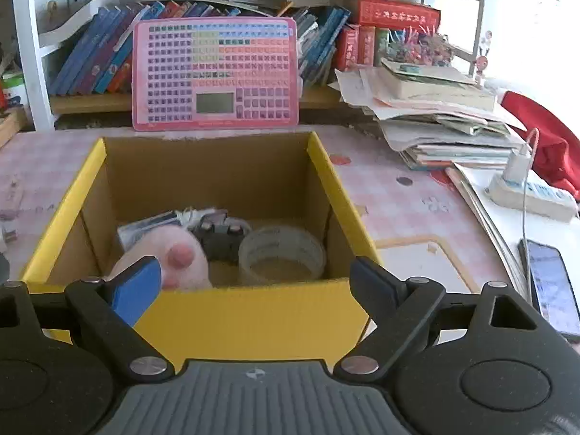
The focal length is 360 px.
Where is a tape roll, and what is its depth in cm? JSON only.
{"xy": [290, 245], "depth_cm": 34.1}
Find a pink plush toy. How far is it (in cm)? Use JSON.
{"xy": [173, 245], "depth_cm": 28.2}
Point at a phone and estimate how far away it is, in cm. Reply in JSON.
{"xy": [544, 301], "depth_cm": 28.0}
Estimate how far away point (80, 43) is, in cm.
66.4
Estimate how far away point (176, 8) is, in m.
0.650
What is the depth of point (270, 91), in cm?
66.3
